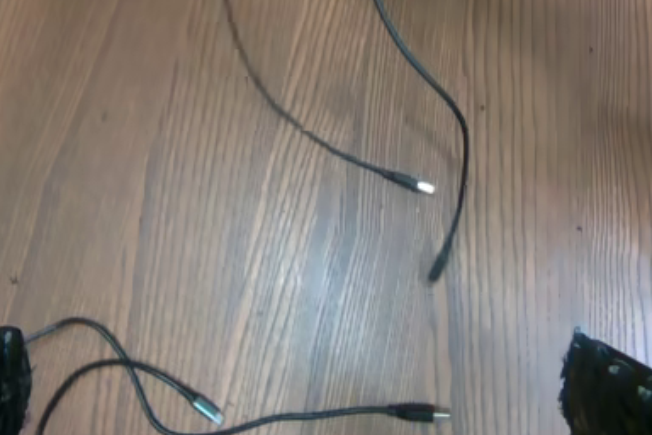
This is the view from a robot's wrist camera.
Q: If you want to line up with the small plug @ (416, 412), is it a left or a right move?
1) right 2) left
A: 1) right
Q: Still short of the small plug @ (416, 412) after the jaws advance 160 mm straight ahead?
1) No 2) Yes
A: 2) Yes
